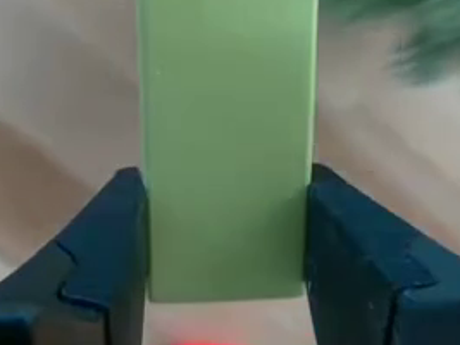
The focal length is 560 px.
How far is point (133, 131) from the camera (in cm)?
22.6
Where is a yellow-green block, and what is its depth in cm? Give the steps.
Location: (228, 9)
Opposite edges: (143, 130), (312, 130)
Span in pixels = 312 − 143 = 169 px
Real span ≈ 2.8 cm
Distance = focal length × real span / span in pixels = 560 × 2.8 / 169 = 9.3 cm
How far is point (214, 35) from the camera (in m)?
0.091
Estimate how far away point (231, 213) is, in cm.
9.4
